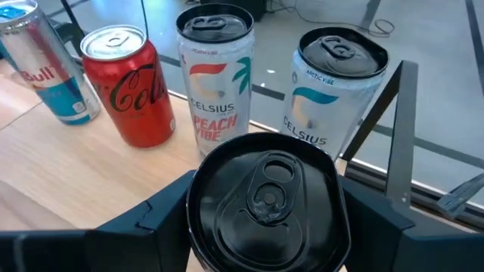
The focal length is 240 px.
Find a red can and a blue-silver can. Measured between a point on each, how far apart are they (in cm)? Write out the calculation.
Red can: pixel (129, 85), depth ~ 21.4 cm
Blue-silver can: pixel (46, 69), depth ~ 25.0 cm
Difference across the image ~ 10.6 cm
Depth difference = 25.0 - 21.4 = 3.6 cm
Distance = sqrt(difference across the image**2 + depth difference**2) = sqrt(10.6**2 + 3.6**2) = 11.2 cm
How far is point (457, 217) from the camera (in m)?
0.275
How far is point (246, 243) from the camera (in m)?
0.075
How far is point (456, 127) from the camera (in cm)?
152.6
